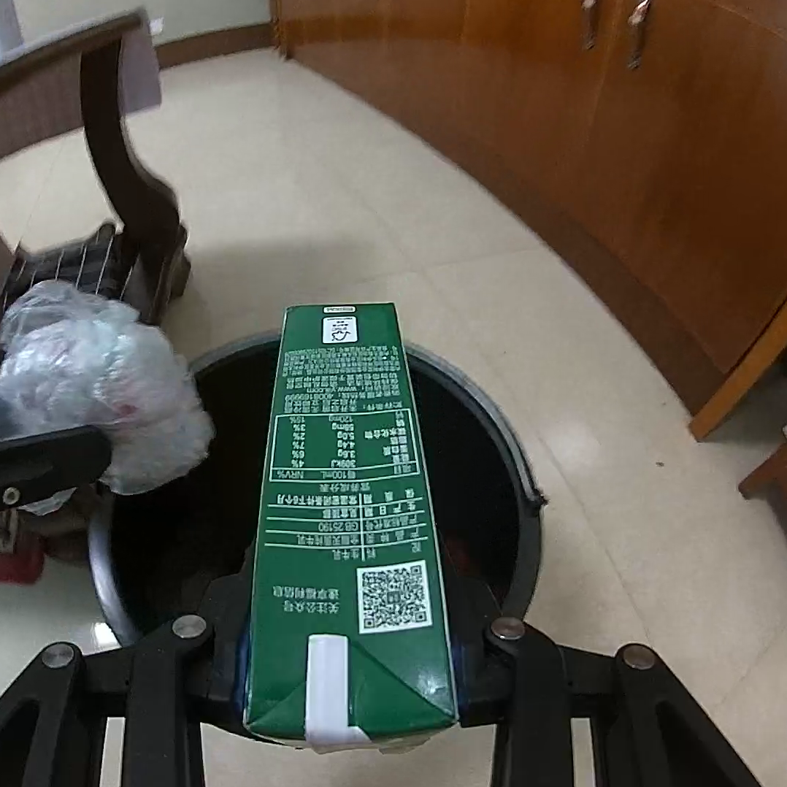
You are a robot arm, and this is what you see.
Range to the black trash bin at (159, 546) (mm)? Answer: Approx. 271 mm
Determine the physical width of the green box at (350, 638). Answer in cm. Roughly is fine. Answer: Approx. 4 cm
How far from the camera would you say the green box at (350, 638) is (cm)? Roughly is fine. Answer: Approx. 8 cm
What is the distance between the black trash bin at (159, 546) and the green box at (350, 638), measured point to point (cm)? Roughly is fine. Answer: Approx. 23 cm
